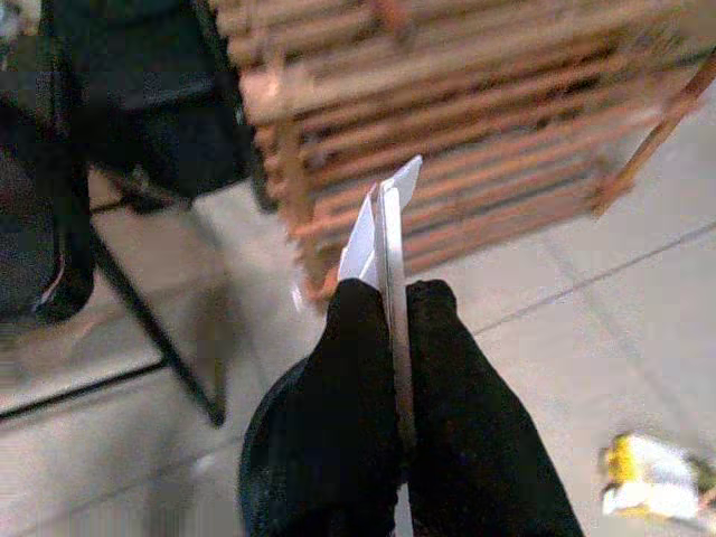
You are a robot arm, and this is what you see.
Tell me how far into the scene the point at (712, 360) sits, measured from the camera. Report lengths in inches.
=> That's 25.6 inches.
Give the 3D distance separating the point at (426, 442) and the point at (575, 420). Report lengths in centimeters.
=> approx 66.1 centimeters
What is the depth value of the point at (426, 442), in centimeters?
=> It's roughly 6.4 centimeters from the lens.
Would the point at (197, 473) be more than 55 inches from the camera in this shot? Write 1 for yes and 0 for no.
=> 0
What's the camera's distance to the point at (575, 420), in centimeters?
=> 62.5 centimeters from the camera.
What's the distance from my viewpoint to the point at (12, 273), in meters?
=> 0.343 meters, roughly.
